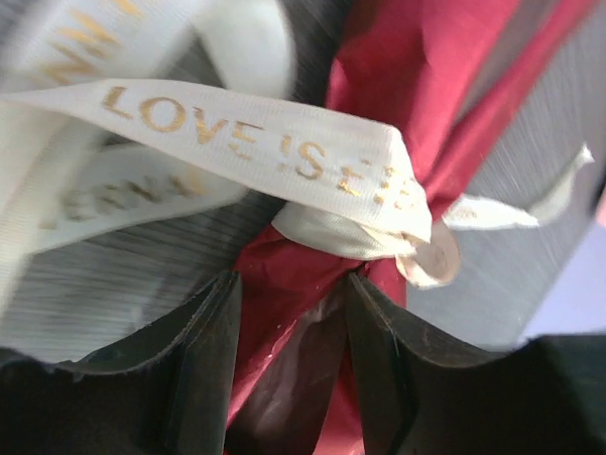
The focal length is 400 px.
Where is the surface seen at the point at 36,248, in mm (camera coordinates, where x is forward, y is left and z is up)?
(113, 77, -6)

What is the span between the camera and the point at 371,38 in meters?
0.13

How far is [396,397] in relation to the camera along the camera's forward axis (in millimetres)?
76

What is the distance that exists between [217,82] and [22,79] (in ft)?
0.17

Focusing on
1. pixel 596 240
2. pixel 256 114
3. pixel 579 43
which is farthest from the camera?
pixel 596 240

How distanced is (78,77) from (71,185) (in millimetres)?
30

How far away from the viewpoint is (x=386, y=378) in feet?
0.28

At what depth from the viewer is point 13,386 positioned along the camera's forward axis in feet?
0.12

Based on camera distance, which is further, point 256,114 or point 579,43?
point 579,43

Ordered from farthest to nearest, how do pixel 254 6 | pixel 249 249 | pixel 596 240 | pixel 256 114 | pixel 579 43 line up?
pixel 596 240 → pixel 579 43 → pixel 249 249 → pixel 254 6 → pixel 256 114

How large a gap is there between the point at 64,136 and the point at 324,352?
10.7cm

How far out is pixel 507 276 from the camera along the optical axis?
47.7cm

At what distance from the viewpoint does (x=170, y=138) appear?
95mm

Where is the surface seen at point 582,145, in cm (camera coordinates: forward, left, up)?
(44.9, -31.9, 9.3)

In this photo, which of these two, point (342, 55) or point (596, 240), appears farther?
point (596, 240)

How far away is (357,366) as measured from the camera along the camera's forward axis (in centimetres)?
12.1

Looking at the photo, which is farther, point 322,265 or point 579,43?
point 579,43

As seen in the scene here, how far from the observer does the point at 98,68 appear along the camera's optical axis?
104mm

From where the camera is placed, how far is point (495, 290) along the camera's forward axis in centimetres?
46.7

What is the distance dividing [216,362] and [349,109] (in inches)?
3.57

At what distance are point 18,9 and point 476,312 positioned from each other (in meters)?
0.47

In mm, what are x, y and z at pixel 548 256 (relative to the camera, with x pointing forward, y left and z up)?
(585, -364, -44)

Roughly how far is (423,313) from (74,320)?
0.924 ft
